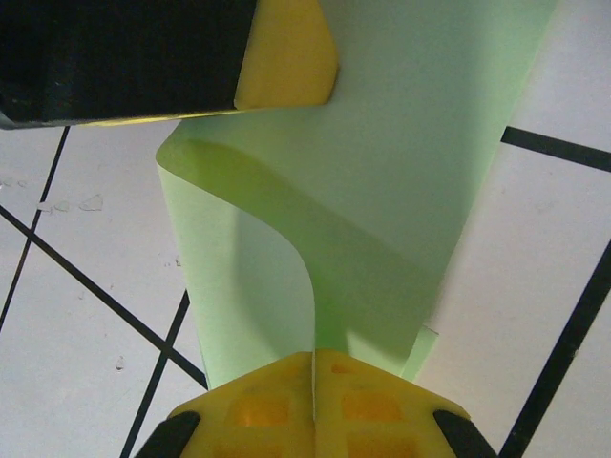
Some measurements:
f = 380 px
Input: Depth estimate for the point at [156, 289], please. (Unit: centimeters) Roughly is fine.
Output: 14 cm.
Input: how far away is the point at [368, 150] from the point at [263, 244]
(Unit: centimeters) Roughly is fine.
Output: 4 cm.
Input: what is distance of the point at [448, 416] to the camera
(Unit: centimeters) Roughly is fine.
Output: 6 cm.
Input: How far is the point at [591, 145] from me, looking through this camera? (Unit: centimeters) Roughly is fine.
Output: 8 cm.
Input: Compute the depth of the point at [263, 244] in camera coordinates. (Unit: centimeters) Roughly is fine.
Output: 12 cm.
